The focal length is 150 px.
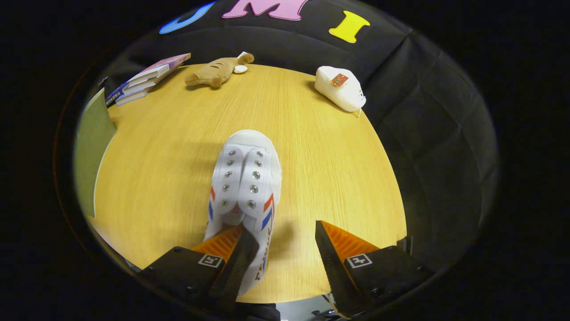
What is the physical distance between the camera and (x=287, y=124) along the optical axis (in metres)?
0.291

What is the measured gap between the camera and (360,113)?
376 mm

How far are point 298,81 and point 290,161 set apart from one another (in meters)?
0.381

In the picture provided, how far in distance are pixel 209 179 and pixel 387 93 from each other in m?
0.846

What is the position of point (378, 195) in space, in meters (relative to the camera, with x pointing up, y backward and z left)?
(-0.069, -0.255, -0.183)

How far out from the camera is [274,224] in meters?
0.182

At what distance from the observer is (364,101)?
0.345m

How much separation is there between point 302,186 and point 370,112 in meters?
0.712

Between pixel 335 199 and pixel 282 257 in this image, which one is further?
pixel 335 199

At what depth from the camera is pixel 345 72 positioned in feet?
1.035

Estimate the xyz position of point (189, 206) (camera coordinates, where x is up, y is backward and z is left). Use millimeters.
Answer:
(-64, -162, 139)

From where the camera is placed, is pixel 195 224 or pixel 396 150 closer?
pixel 195 224

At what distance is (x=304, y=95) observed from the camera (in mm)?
379

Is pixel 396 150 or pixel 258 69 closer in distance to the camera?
pixel 258 69

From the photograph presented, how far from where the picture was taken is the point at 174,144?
20.0 centimetres

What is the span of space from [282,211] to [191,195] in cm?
13.4

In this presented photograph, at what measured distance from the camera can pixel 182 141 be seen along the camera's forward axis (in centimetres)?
20.7
